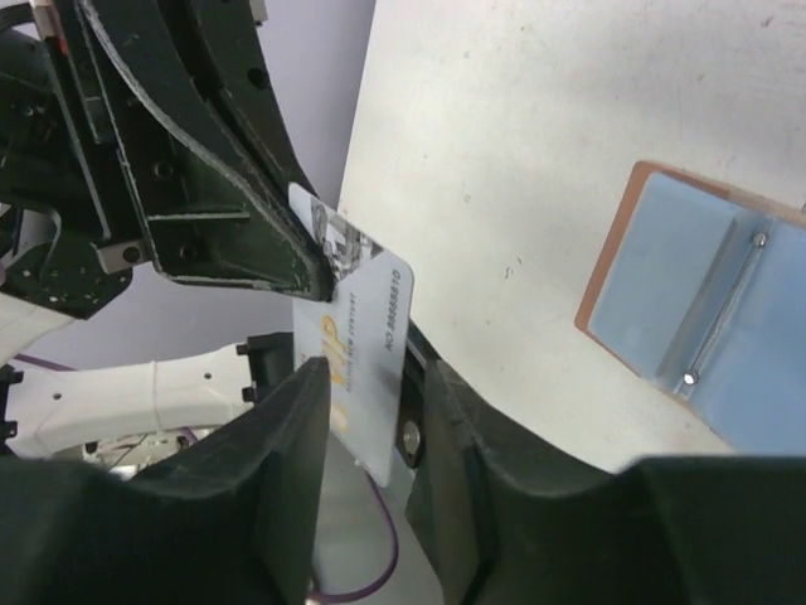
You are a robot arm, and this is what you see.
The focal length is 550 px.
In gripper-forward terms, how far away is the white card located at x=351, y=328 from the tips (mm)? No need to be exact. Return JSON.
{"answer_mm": 12}

